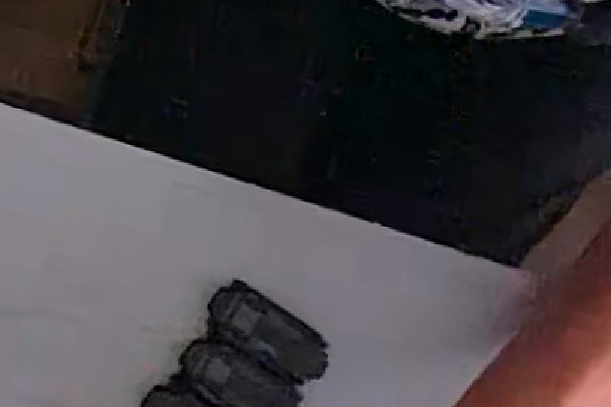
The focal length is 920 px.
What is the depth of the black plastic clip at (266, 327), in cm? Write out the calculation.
Edge pixels: (210, 298), (326, 368)
Physical size ~ 5.3 cm
Apparent size = sqrt((326 - 210)**2 + (368 - 298)**2) = 135 px
Distance from the camera = focal length * physical size / apparent size = 920 * 5.3 / 135 = 36.1 cm
